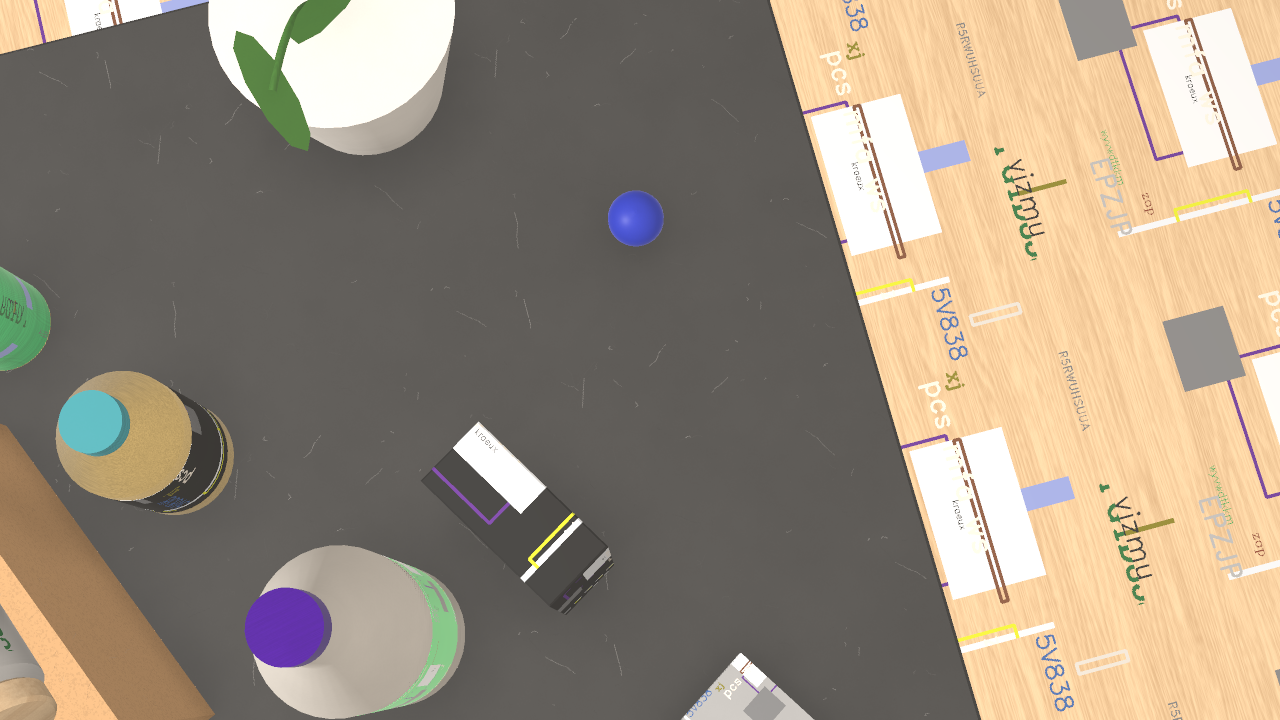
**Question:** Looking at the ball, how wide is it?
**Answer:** 1.2 inches

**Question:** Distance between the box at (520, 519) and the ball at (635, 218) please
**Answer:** 9.1 inches

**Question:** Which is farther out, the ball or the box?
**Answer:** the ball

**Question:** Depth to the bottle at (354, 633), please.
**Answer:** 28.5 inches

